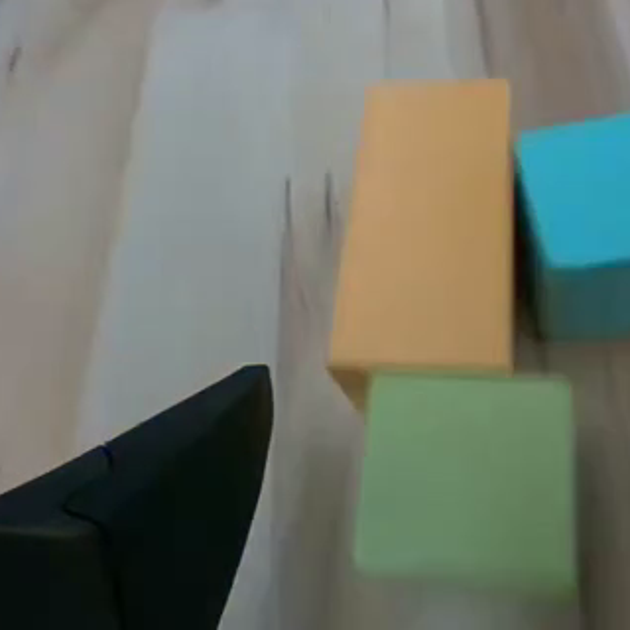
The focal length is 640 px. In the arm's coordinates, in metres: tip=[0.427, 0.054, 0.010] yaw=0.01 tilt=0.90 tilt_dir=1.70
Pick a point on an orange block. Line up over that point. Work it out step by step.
Orange block: at (424, 296)
Going straight down, the gripper lands at: (460, 393)
Offset right in the picture: about -0.005 m
Offset up in the picture: about 0.012 m
Picture right, in the arm's axes = (cos(yaw), sin(yaw)) = (cos(0.01), sin(0.01)) = (1.000, 0.010)
Picture up, in the arm's axes = (-sin(yaw), cos(yaw)) = (-0.010, 1.000)
Move = offset right * picture right + offset up * picture up = -0.005 * (1.000, 0.010) + 0.012 * (-0.010, 1.000) = (-0.005, 0.012) m
Target = tip + move = (0.427, 0.054) + (-0.005, 0.012) = (0.422, 0.066) m
Length of the move = sqrt((-0.005)^2 + 0.012^2) = 0.013 m
Lined up to begin with (within 0.02 m)? 0.013 < 0.02, so yes
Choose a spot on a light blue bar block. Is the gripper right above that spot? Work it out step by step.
Light blue bar block: at (621, 199)
Going straight down, the gripper lands at: (460, 393)
Offset right in the picture: about 0.028 m
Offset up in the picture: about 0.027 m
Picture right, in the arm's axes = (cos(yaw), sin(yaw)) = (cos(0.01), sin(0.01)) = (1.000, 0.010)
Picture up, in the arm's axes = (-sin(yaw), cos(yaw)) = (-0.010, 1.000)
Move = offset right * picture right + offset up * picture up = 0.028 * (1.000, 0.010) + 0.027 * (-0.010, 1.000) = (0.028, 0.027) m
Target = tip + move = (0.427, 0.054) + (0.028, 0.027) = (0.455, 0.081) m
Length of the move = sqrt(0.028^2 + 0.027^2) = 0.039 m
Lined up (within 0.02 m)? 0.039 >= 0.02, so no
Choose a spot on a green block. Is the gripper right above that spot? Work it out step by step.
Green block: at (467, 479)
Going straight down, the gripper lands at: (460, 393)
Offset right in the picture: about 0.001 m
Offset up in the picture: about -0.017 m
Picture right, in the arm's axes = (cos(yaw), sin(yaw)) = (cos(0.01), sin(0.01)) = (1.000, 0.010)
Picture up, in the arm's axes = (-sin(yaw), cos(yaw)) = (-0.010, 1.000)
Move = offset right * picture right + offset up * picture up = 0.001 * (1.000, 0.010) + (-0.017) * (-0.010, 1.000) = (0.001, -0.017) m
Target = tip + move = (0.427, 0.054) + (0.001, -0.017) = (0.428, 0.037) m
Length of the move = sqrt(0.001^2 + (-0.017)^2) = 0.017 m
Lined up (within 0.02 m)? 0.017 < 0.02, so yes
